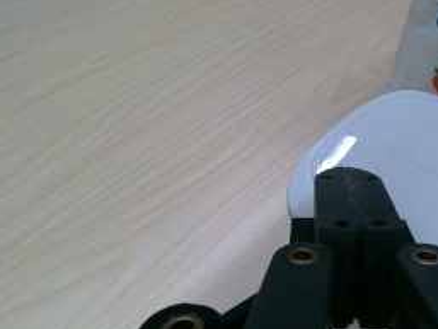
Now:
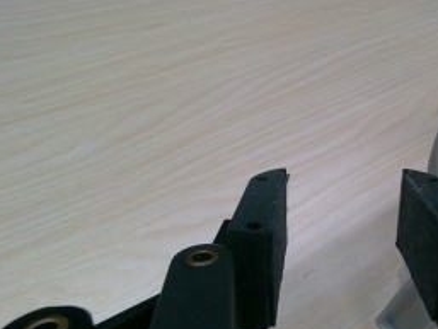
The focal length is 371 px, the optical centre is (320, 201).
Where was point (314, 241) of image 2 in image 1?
[203, 277]
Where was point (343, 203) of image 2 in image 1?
[234, 226]
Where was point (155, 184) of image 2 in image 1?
[14, 249]
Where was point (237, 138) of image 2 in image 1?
[110, 174]
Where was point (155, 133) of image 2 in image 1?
[11, 187]
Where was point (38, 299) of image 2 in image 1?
out of view
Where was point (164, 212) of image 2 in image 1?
[25, 280]
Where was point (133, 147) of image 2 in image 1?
out of view
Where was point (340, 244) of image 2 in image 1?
[232, 275]
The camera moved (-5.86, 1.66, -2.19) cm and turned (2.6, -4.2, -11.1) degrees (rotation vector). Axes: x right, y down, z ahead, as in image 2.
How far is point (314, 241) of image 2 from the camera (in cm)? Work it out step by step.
Same point in image 1: (203, 277)
Lens distortion: small
With the camera's turn undone = (203, 277) rotated by (-2.6, 4.2, 11.1) degrees = (217, 272)
Shift in x = 217 - 314 = -97 px
Pixels from centre = 217 - 320 = -103 px
Depth = (focal length · move right - pixels from centre · move ahead) / shift = (371 · (-5.86) - (-103) · (-2.19)) / (-97) = (-2174.06 - 225.57) / (-97) = -2399.63 / (-97) = 24.7 cm
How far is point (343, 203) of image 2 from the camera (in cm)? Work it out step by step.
Same point in image 1: (234, 226)
Lens distortion: small
With the camera's turn undone = (234, 226) rotated by (-2.6, 4.2, 11.1) degrees = (257, 228)
Shift in x = 257 - 343 = -86 px
Pixels from centre = 257 - 320 = -63 px
Depth = (focal length · move right - pixels from centre · move ahead) / shift = (371 · (-5.86) - (-63) · (-2.19)) / (-86) = (-2174.06 - 137.97) / (-86) = -2312.03 / (-86) = 26.9 cm
